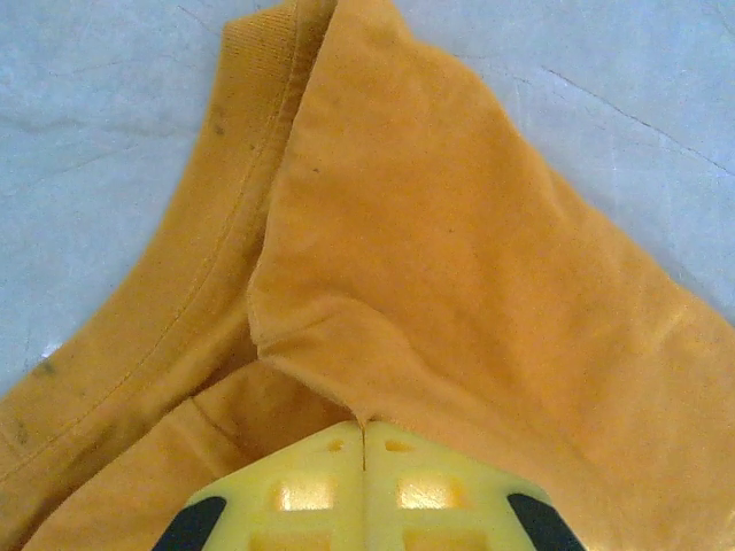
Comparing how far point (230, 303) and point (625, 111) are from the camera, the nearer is point (230, 303).
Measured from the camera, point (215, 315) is 5 inches away.
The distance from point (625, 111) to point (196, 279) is 6 inches.
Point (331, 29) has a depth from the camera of 5 inches.
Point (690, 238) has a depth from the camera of 7 inches.
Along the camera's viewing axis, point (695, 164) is 7 inches out.
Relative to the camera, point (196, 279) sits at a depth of 5 inches.
